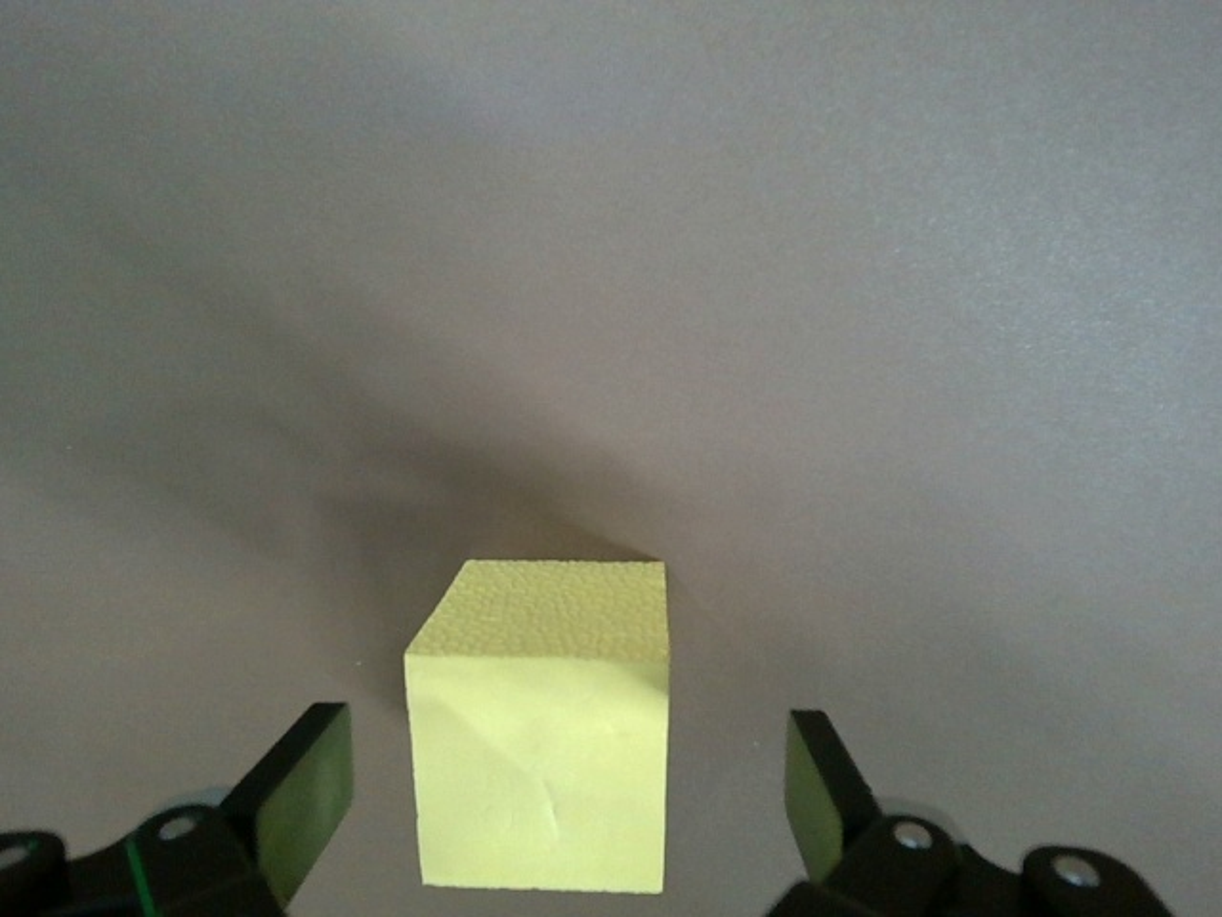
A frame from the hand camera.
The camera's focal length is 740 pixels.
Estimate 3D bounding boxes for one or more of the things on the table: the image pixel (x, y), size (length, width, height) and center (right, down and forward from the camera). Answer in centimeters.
1. yellow foam block: [537, 692]; [6.2, 5.8, 6.4]; [-1.4, 6.4, 19.8] cm

